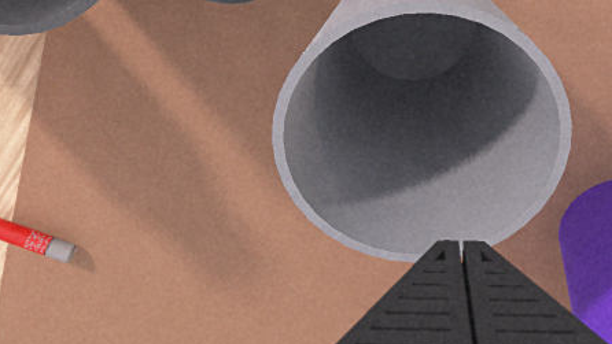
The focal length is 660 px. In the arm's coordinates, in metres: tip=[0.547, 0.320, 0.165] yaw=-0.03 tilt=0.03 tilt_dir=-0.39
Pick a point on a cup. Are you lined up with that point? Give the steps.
Cup: pixel (420, 115)
Spot straight below the gripper: (426, 25)
Gap right in the image ≈ -0.002 m
Gap up in the image ≈ -0.027 m
Image right, in the arm's axes = (cos(yaw), sin(yaw)) = (cos(-0.03), sin(-0.03)) = (1.000, -0.030)
Image up, in the arm's axes = (-sin(yaw), cos(yaw)) = (0.030, 1.000)
Move = gap right × image right + gap up × image up = -0.002 × (1.000, -0.030) + (-0.027) × (0.030, 1.000) = (-0.003, -0.027) m
Goal = tip + move = (0.547, 0.320) + (-0.003, -0.027) = (0.544, 0.293) m
Distance to move = √((-0.003)² + (-0.027)²) = 0.027 m
Lined up (within 0.02 m)? 0.027 ≥ 0.02, so no
